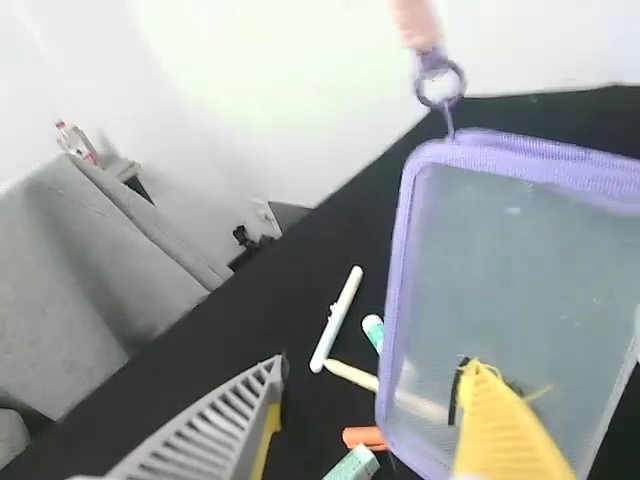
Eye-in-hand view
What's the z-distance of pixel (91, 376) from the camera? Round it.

Close to 0.70 m.

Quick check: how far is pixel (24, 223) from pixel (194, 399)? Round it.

That's roughly 0.35 m.

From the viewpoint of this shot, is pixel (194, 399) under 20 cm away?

no

